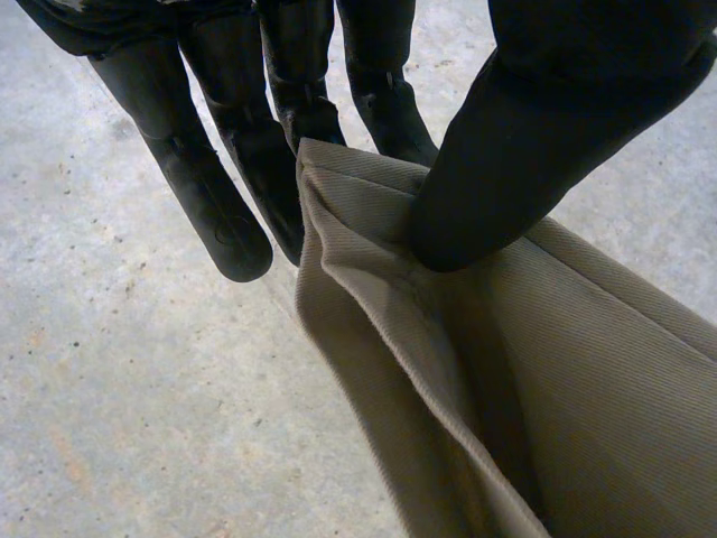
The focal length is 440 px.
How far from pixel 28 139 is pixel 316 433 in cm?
70.2

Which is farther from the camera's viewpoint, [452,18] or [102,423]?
[452,18]

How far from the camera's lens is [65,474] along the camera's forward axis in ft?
1.847

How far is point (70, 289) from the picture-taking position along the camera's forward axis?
658mm

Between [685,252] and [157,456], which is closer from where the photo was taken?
[157,456]

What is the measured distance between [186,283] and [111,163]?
269mm

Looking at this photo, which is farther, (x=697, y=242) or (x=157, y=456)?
(x=697, y=242)

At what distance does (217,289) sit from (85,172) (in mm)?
323

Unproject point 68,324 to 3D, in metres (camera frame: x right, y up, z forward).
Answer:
(-0.425, -0.076, 0.638)

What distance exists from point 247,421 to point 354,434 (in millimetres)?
148

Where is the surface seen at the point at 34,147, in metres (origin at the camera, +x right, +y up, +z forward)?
(-0.560, 0.216, 0.750)

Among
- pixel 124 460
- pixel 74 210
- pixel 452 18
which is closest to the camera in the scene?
pixel 124 460

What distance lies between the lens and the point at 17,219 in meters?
0.697

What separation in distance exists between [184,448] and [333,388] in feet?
0.696

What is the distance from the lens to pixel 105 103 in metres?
0.793

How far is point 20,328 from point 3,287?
0.250 feet

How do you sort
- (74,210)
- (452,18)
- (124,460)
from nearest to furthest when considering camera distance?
1. (124,460)
2. (74,210)
3. (452,18)

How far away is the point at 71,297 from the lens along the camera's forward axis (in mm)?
653

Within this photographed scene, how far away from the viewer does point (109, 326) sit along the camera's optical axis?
63.9 cm

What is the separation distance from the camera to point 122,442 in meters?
0.581

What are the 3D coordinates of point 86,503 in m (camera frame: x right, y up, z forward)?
(-0.345, -0.293, 0.551)

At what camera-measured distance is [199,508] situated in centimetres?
55.5

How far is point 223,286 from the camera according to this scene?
67.1 centimetres
